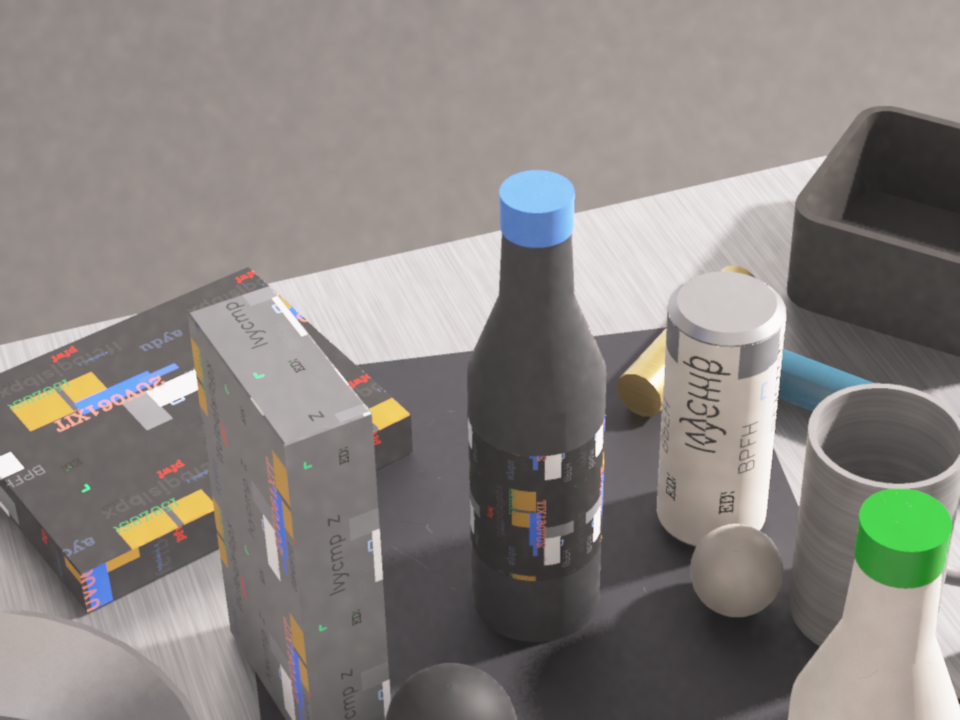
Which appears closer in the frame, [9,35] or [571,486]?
[571,486]

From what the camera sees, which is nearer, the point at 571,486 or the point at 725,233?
the point at 571,486

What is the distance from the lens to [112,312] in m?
2.573

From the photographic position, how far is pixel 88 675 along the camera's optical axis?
35.11 inches

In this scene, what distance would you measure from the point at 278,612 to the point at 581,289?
357mm

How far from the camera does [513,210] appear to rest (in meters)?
0.809

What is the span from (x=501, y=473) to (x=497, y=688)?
0.092 metres

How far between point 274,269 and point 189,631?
67.30 inches

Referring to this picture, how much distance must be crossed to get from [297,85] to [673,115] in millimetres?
551

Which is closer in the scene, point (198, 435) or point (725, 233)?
point (198, 435)

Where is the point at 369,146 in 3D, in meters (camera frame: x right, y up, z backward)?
(-0.155, 0.299, -2.857)

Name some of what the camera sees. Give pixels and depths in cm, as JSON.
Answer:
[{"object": "bottle", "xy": [536, 427], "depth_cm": 85.7}, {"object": "box", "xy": [293, 509], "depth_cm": 78.6}]

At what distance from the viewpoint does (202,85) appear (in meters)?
2.989

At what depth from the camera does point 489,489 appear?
0.891 metres

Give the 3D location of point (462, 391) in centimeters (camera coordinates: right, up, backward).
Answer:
(-0.9, -1.7, -107.9)

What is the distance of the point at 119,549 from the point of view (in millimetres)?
953

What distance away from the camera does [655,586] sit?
3.171 ft

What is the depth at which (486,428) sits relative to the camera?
0.869 meters
